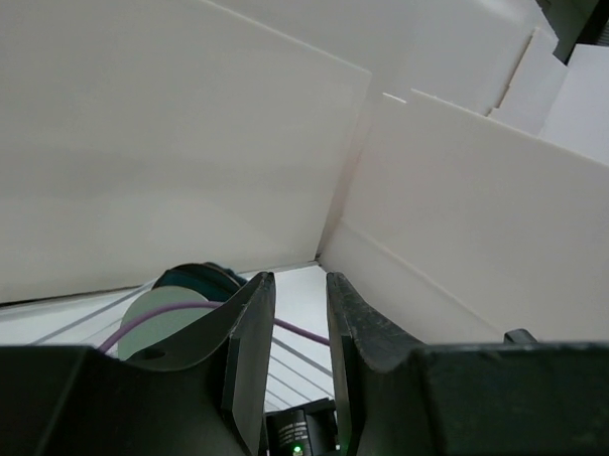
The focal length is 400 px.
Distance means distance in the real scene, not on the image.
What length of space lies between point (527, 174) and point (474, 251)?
202mm

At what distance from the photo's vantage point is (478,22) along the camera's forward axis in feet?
3.912

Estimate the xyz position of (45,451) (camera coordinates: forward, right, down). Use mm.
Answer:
(30, -20, 17)

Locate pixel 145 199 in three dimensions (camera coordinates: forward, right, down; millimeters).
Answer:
(752, -300, -53)

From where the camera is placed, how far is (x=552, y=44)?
1.562m

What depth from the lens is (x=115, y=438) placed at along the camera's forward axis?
1.58 inches

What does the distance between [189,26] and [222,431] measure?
71.3 centimetres

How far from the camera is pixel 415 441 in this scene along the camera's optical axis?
0.122 feet

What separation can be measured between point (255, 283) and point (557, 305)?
84.5 centimetres

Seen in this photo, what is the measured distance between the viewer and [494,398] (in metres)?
0.031

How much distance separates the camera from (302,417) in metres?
0.345

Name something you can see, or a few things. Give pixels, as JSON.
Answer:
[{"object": "green plate", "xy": [153, 335]}]

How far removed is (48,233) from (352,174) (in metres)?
0.753

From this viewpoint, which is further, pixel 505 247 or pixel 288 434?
pixel 505 247

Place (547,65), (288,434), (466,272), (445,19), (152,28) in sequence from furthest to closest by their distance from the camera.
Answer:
(547,65)
(445,19)
(466,272)
(152,28)
(288,434)

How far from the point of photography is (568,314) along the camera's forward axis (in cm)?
76.0

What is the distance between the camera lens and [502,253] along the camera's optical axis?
846mm

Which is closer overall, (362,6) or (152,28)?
(152,28)
